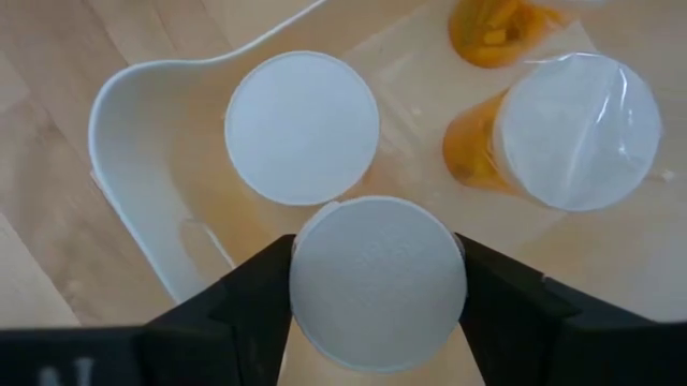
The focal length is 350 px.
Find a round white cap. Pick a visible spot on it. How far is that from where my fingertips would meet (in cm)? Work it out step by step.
Where the fingertips would meet: pixel (375, 250), depth ~ 10.9 cm
Round white cap: pixel (578, 124), depth ~ 9.3 cm
Forward = object depth - fingertip depth = 9.3 - 10.9 = -1.6 cm
Right of the fingertips ~ 5.3 cm
Down from the fingertips ~ -3.6 cm
Total distance = sqrt(forward**2 + right**2 + down**2) = sqrt((-1.6)**2 + 5.3**2 + (-3.6)**2) = 6.6 cm
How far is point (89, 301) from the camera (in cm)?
17.7
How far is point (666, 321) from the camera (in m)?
0.168
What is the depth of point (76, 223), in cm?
17.5
